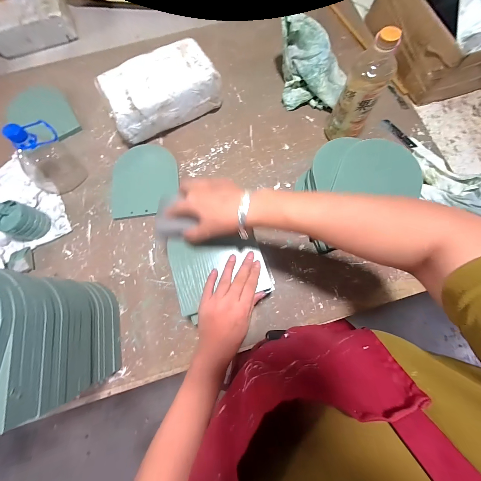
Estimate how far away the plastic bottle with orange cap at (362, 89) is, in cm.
41.8
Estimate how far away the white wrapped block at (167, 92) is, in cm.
49.4
